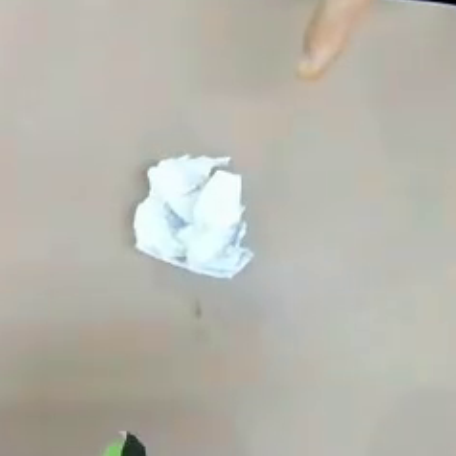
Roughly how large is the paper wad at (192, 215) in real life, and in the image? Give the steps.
Real span ≈ 5.5 cm
Endpoints: (192, 156), (192, 271)
Apparent span = 271 - 156 = 115 px
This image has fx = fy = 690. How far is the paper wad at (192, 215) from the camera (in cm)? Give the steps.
Distance = focal length * real span / apparent span = 690 * 5.5 / 115 = 33.0 cm
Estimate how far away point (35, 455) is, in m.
0.322
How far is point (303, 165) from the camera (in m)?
0.360
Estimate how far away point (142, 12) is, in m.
0.338
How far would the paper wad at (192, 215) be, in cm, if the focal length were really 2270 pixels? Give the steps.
Distance = focal length * real span / apparent span = 2270 * 5.5 / 115 = 108.6 cm
